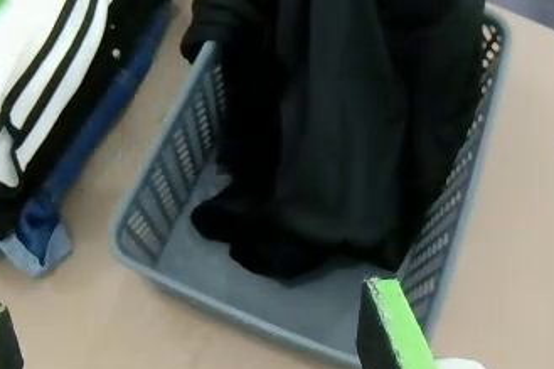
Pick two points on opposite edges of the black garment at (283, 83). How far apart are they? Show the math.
Real span ≈ 23.7 cm
Edge pixels: (189, 29), (445, 176)
Span in the image = √((445 − 189)² + (176 − 29)²) = 295 px
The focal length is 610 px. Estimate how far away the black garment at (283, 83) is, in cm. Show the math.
Distance = focal length × real span ÷ span in the image = 610 × 23.7 ÷ 295 = 49.0 cm
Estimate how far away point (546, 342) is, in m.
0.466
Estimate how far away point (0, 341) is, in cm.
12.2
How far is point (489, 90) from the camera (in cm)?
44.8
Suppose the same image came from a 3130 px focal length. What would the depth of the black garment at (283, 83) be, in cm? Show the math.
Distance = focal length × real span ÷ span in the image = 3130 × 23.7 ÷ 295 = 251.5 cm
